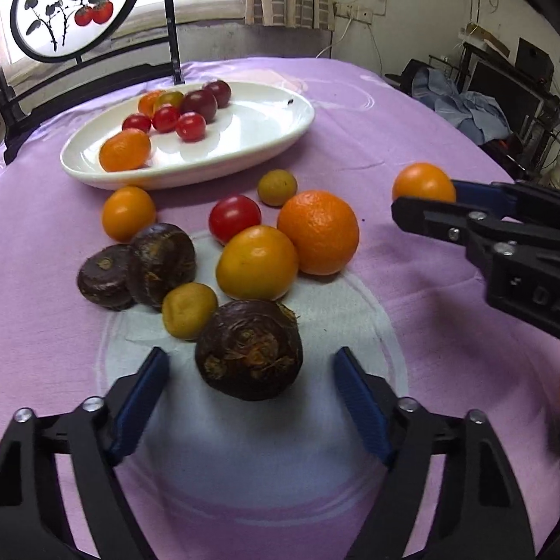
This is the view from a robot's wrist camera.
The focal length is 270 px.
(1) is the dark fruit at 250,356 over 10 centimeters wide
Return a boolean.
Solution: false
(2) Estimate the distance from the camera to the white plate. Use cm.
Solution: 24.8
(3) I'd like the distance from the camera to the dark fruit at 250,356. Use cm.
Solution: 9.7
